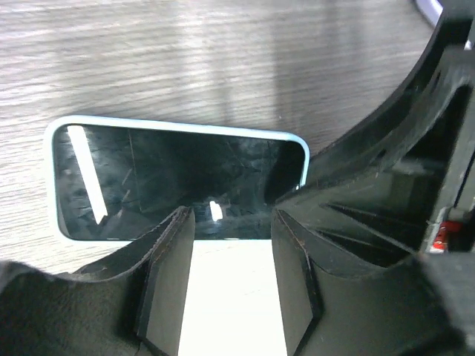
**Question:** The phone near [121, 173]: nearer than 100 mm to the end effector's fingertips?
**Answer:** yep

